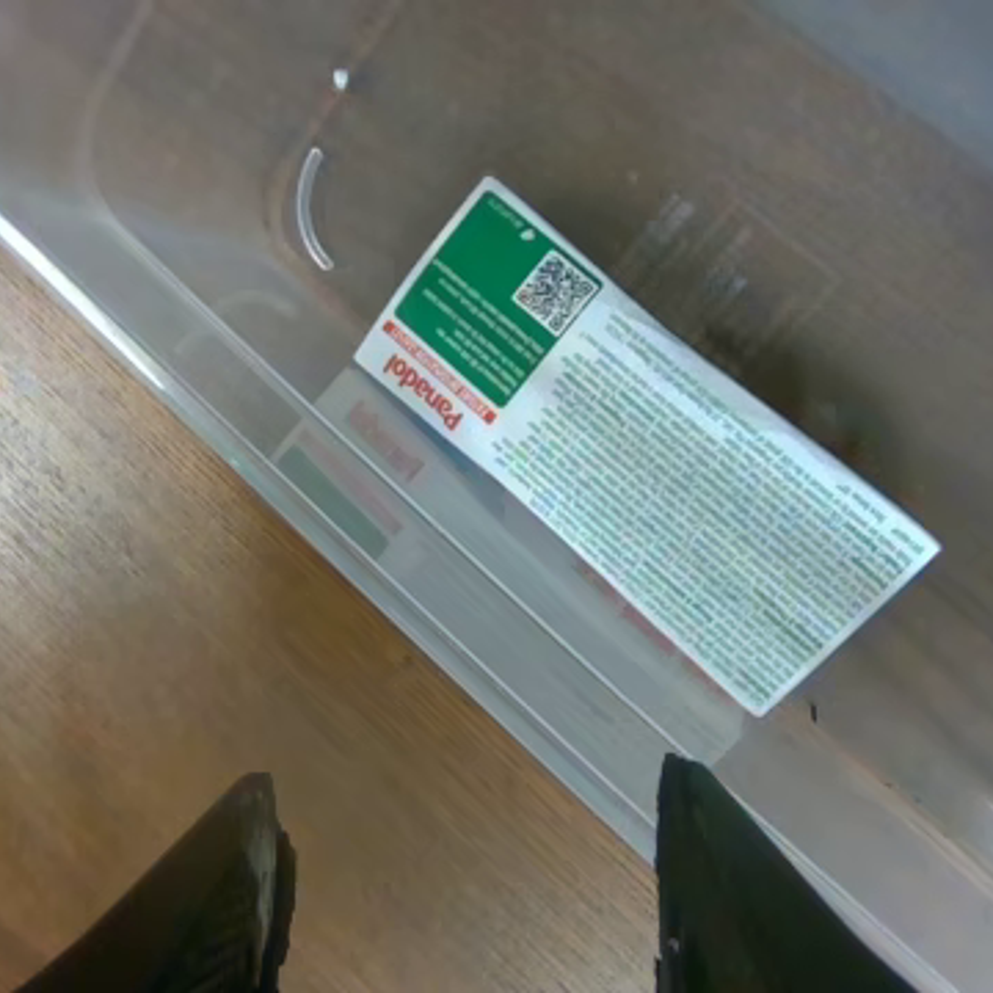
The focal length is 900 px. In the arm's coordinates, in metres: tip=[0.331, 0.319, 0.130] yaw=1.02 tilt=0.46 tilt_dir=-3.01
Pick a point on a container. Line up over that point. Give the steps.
Container: at (815, 166)
Spot straight below the gripper: (526, 686)
Offset right in the image ≈ 0.048 m
Offset up in the image ≈ 0.100 m
Image right, in the arm's axes = (cos(yaw), sin(yaw)) = (cos(1.02), sin(1.02)) = (0.523, 0.852)
Image up, in the arm's axes = (-sin(yaw), cos(yaw)) = (-0.852, 0.523)
Move = offset right × image right + offset up × image up = 0.048 × (0.523, 0.852) + 0.100 × (-0.852, 0.523) = (-0.060, 0.093) m
Goal = tip + move = (0.331, 0.319) + (-0.060, 0.093) = (0.271, 0.412) m
Distance to move = √((-0.060)² + 0.093²) = 0.111 m
Lined up before the move (within 0.02 m)? 0.111 ≥ 0.02, so no
